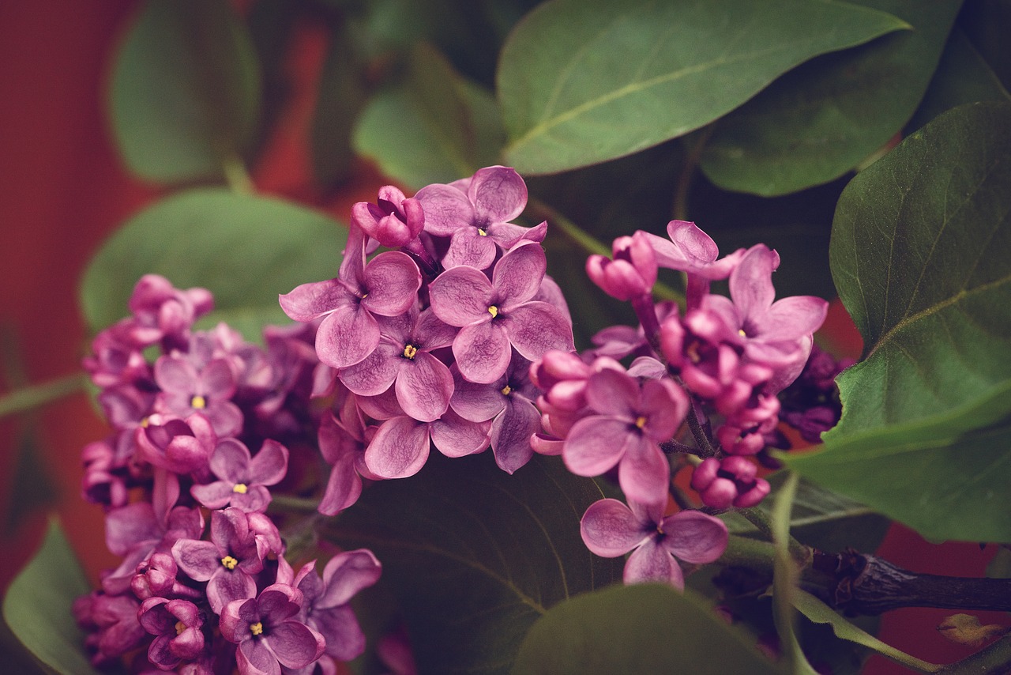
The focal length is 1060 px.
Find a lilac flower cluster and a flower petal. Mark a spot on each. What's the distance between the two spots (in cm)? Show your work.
Lilac flower cluster: at (674, 394), depth ≈ 11.0 cm
Flower petal: at (612, 528), depth ≈ 12.1 cm
Difference across the image ≈ 1.7 cm
Depth difference = 12.1 - 11.0 = 1.1 cm
Distance = sqrt(difference across the image^2 + depth difference^2) = sqrt(1.7^2 + 1.1^2) = 2.0 cm
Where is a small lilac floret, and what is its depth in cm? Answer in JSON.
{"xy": [652, 538], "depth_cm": 12.1}
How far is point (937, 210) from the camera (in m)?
0.127
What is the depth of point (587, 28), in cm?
16.7
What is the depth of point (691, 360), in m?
0.115
